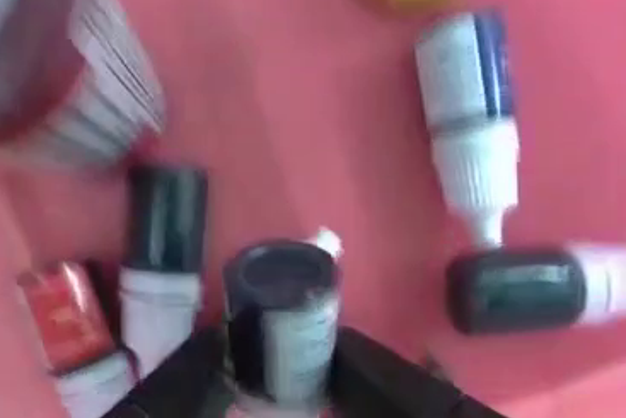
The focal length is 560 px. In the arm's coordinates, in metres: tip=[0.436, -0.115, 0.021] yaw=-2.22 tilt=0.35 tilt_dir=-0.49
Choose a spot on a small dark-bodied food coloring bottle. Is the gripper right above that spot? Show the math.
Small dark-bodied food coloring bottle: at (280, 314)
Going straight down, the gripper lands at: (287, 357)
Error right in the image: about -0.002 m
Error up in the image: about 0.011 m
Image right, in the arm's axes = (cos(yaw), sin(yaw)) = (cos(-2.22), sin(-2.22)) = (-0.605, -0.797)
Image up, in the arm's axes = (-sin(yaw), cos(yaw)) = (0.797, -0.605)
Move = error right * image right + error up * image up = -0.002 * (-0.605, -0.797) + 0.011 * (0.797, -0.605) = (0.010, -0.005) m
Goal = tip + move = (0.436, -0.115) + (0.010, -0.005) = (0.446, -0.120) m
Length of the move = sqrt(0.010^2 + (-0.005)^2) = 0.011 m
Lined up (within 0.02 m)? 0.011 < 0.02, so yes
